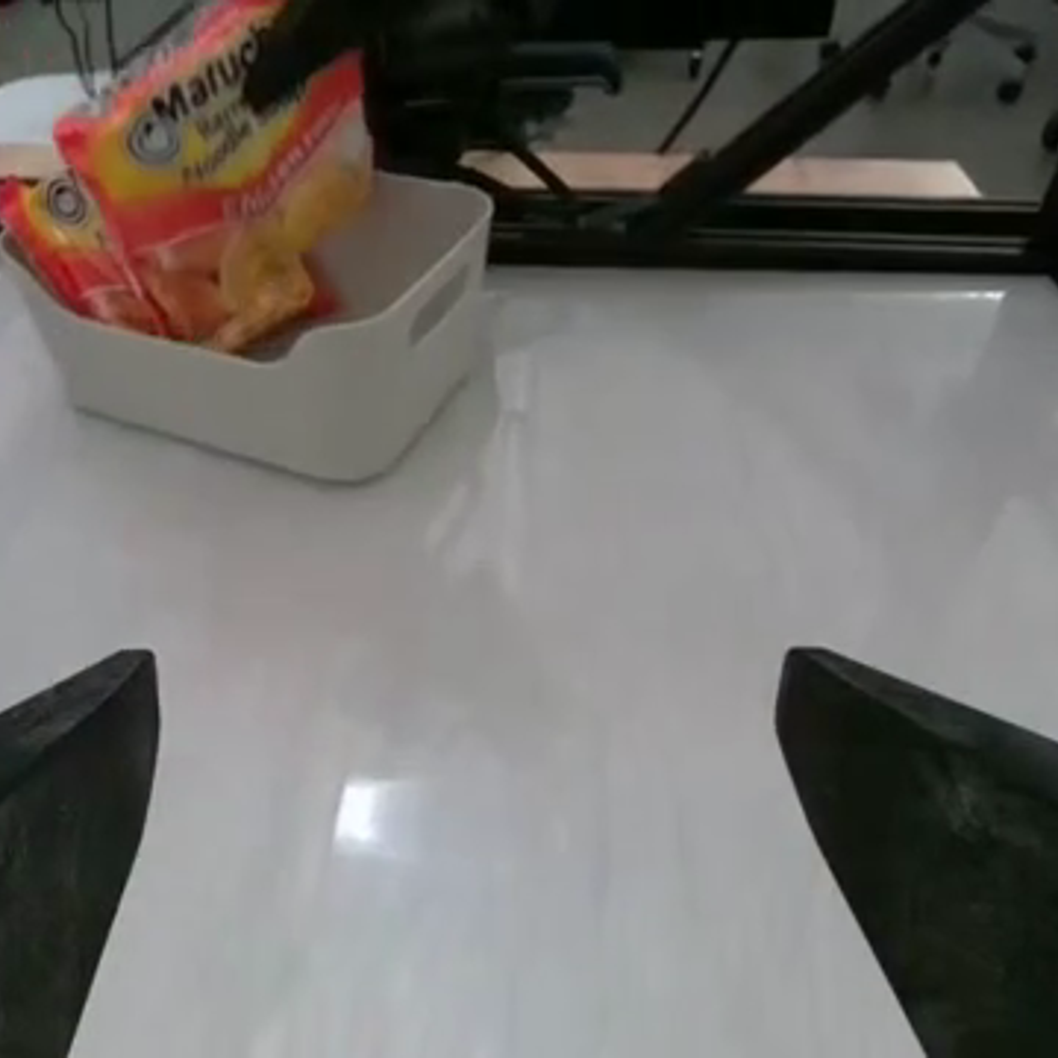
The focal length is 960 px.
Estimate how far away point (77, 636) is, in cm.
35.3
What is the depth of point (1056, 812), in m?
0.07
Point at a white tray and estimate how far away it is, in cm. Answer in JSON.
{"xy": [318, 409], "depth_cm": 38.0}
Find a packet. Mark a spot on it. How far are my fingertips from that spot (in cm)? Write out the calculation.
Where the fingertips would meet: pixel (477, 704), depth ≈ 11.0 cm
Packet: pixel (221, 180), depth ≈ 37.0 cm
Ahead = object depth − fingertip depth = 37.0 − 11.0 = 26.0 cm
Right of the fingertips ≈ -7.5 cm
Down from the fingertips ≈ -15.8 cm
Total distance = √(ahead² + right² + down²) = √(26.0² + (-7.5)² + (-15.8)²) = 31.3 cm
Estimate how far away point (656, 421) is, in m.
0.44
